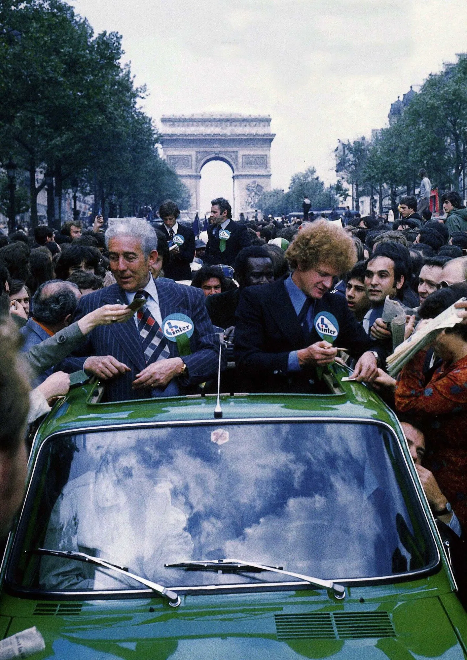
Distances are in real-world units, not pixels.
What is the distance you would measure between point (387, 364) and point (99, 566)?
1.89 meters

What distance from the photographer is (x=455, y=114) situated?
5938cm

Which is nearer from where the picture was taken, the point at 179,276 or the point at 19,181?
the point at 179,276

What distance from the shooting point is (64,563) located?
327 centimetres

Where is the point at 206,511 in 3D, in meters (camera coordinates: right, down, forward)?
(-0.09, 0.63, 3.33)

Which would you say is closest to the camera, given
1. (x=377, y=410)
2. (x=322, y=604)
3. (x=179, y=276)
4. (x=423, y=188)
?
(x=322, y=604)

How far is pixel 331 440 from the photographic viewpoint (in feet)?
11.6

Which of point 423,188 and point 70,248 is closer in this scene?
point 70,248

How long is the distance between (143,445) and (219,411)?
0.30 metres

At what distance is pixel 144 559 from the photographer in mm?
3227

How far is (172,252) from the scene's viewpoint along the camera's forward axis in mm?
11664

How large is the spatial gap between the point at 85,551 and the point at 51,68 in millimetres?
33454

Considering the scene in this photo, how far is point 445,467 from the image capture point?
443 cm

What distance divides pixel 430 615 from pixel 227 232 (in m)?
8.96

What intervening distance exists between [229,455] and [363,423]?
0.52 m

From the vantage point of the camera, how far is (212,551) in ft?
10.6

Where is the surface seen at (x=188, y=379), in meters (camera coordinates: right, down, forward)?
(-0.22, 0.24, 4.66)

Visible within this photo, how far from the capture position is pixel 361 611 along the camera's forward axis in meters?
3.05

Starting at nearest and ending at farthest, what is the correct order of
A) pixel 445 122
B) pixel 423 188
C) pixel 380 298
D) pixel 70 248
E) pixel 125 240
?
pixel 125 240 < pixel 380 298 < pixel 70 248 < pixel 423 188 < pixel 445 122

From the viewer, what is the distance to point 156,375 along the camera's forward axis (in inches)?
177

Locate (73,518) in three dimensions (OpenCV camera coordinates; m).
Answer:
(-0.56, 0.66, 3.35)

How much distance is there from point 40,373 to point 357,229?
41.6 ft

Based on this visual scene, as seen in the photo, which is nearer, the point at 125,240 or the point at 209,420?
the point at 209,420
